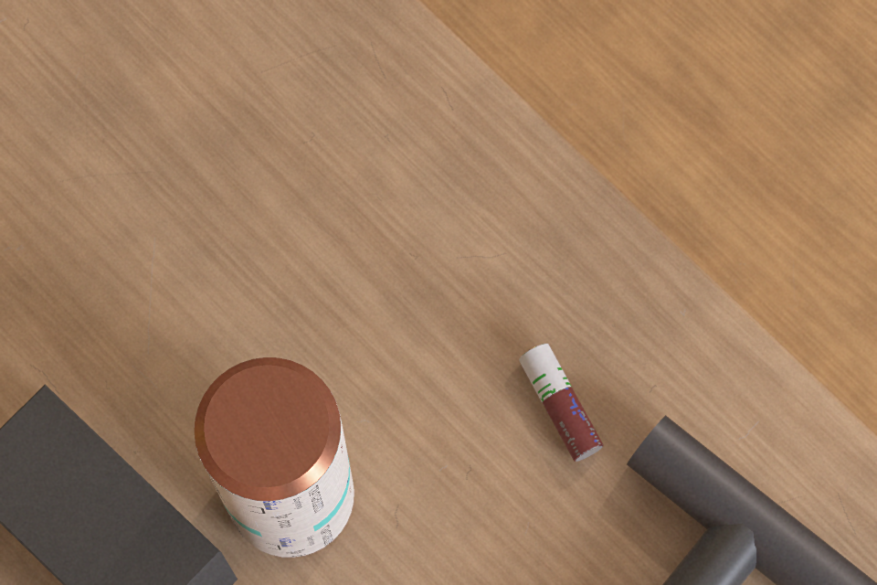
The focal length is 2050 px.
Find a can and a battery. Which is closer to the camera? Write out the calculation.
Can: at (277, 455), depth ≈ 73.4 cm
Battery: at (561, 402), depth ≈ 86.3 cm
Comparison: 73.4 < 86.3
Answer: can
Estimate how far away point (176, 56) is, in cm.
92.3
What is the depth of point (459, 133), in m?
0.912
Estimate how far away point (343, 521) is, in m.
0.845
